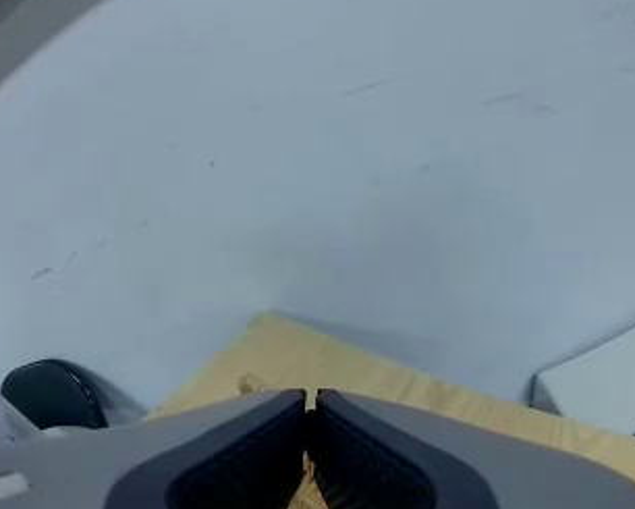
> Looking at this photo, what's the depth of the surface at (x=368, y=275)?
~55.4 cm
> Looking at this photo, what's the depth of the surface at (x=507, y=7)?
~35.7 cm
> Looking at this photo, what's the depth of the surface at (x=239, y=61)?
~39.2 cm
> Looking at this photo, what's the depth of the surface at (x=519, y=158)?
~46.6 cm
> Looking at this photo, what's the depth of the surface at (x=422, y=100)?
~42.5 cm
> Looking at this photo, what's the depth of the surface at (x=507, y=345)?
~65.8 cm
